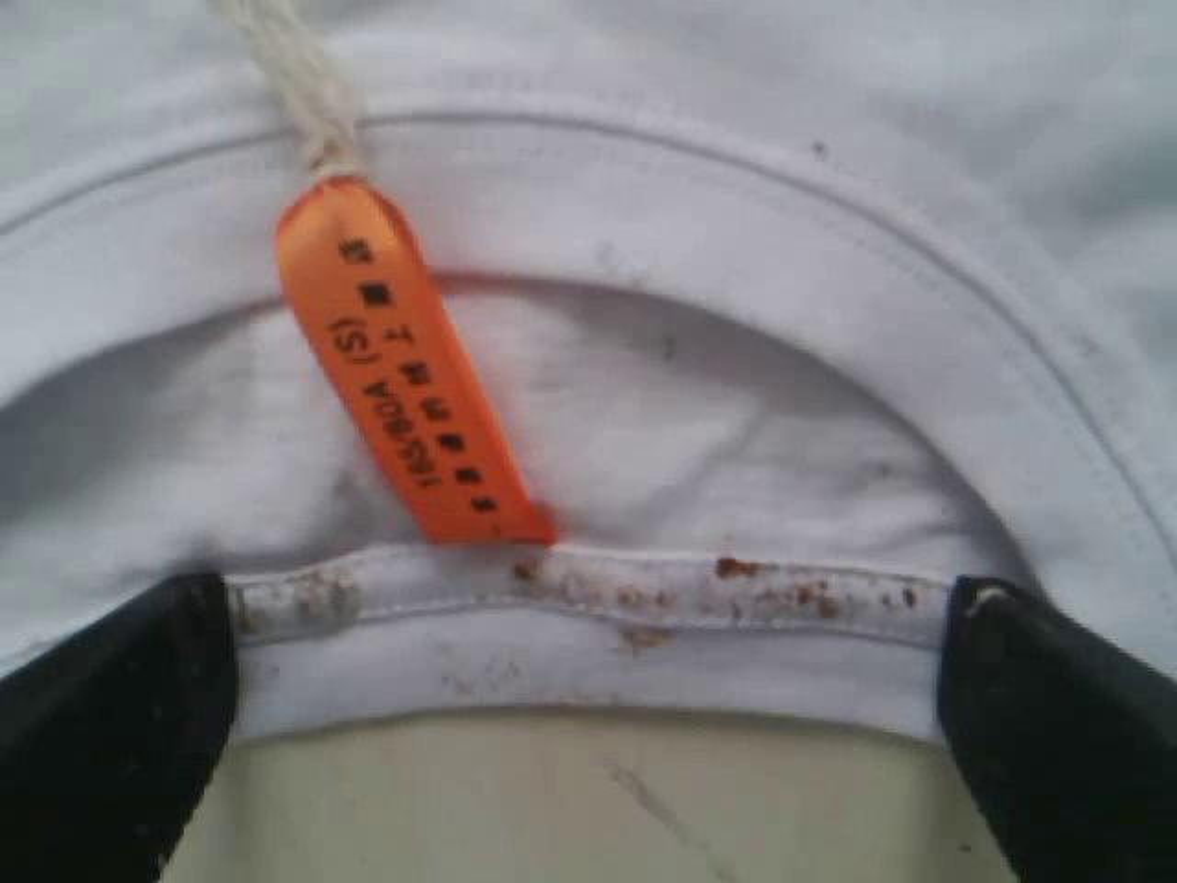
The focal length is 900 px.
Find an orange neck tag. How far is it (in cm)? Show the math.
Location: (414, 394)
Edges: (312, 189), (483, 542)
Size in the image = √((483 − 312)² + (542 − 189)²) = 392 px
Physical size ≈ 4.4 cm
Distance = focal length × physical size ÷ size in the image = 900 × 4.4 ÷ 392 = 10.1 cm
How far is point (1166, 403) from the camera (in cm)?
11.2
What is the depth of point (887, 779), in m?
0.126
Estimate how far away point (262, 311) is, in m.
0.105
